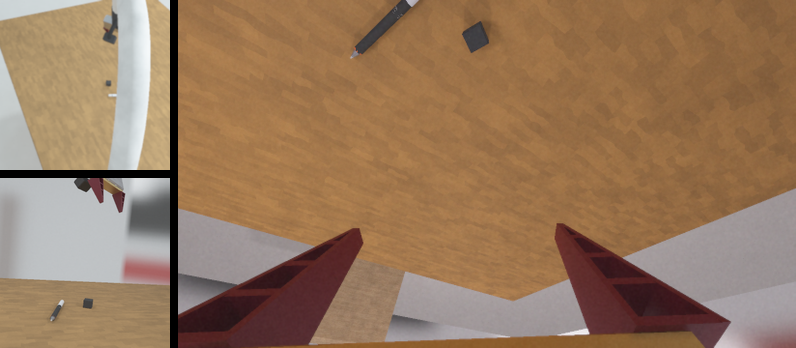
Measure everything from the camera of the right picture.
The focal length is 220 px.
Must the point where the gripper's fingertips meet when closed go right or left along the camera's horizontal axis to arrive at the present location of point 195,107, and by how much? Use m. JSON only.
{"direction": "left", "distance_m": 0.410}

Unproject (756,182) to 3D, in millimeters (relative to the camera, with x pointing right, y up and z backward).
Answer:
(490, -17, -392)

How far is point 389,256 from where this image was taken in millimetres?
613

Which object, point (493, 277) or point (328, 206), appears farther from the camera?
point (493, 277)

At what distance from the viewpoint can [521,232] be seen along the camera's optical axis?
516 mm

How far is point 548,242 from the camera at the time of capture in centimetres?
54.4

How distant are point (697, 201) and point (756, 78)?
0.820 feet

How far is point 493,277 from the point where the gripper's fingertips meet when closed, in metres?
0.680

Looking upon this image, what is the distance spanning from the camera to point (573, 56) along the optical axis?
25.7 centimetres

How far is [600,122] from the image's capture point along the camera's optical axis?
31.5 cm

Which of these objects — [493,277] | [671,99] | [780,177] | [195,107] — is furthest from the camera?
[493,277]

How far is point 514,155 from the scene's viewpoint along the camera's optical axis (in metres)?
0.360

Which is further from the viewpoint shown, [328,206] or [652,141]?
[328,206]

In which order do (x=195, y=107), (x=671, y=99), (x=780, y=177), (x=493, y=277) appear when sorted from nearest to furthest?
(x=671, y=99) < (x=195, y=107) < (x=780, y=177) < (x=493, y=277)

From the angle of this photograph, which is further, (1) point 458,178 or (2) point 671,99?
(1) point 458,178

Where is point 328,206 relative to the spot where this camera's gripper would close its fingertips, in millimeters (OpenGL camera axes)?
(-329, -43, -366)

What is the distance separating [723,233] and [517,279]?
232.5cm

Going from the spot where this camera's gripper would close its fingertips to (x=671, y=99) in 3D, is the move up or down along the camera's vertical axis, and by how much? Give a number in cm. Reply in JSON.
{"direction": "up", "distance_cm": 12.7}

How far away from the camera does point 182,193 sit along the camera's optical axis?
44.1 cm

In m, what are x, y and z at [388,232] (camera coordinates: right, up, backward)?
(-0.243, -0.143, -0.527)

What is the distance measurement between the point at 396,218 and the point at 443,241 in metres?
0.133

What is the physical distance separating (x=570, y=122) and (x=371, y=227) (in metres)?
0.486

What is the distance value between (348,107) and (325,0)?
0.123 meters

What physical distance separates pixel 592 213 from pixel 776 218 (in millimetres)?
2501

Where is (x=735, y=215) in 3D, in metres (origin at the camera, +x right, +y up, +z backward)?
(2.001, -0.338, -1.731)

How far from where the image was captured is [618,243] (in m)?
0.540

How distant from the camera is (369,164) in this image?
378mm
